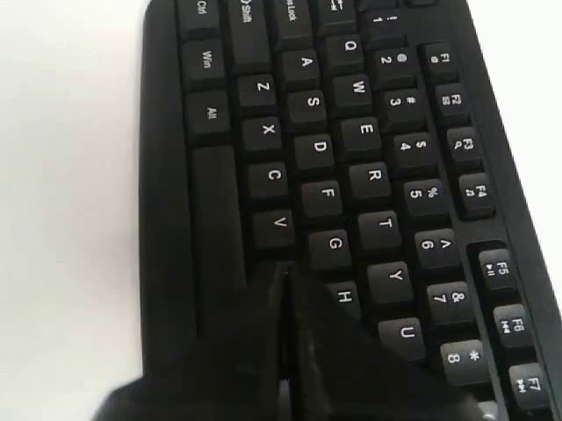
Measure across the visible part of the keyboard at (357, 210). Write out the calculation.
Real size ≈ 14.7 cm
Edge pixels: (140, 210), (527, 210)
Apparent size = 527 - 140 = 387 px
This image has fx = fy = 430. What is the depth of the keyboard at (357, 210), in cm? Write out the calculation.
Depth = focal length × real size / apparent size = 430 × 14.7 / 387 = 16.3 cm
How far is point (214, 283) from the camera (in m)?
0.154
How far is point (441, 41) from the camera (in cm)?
18.4
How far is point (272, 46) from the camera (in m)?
0.182
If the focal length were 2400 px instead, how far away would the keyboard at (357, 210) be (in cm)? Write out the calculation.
Depth = focal length × real size / apparent size = 2400 × 14.7 / 387 = 91.2 cm
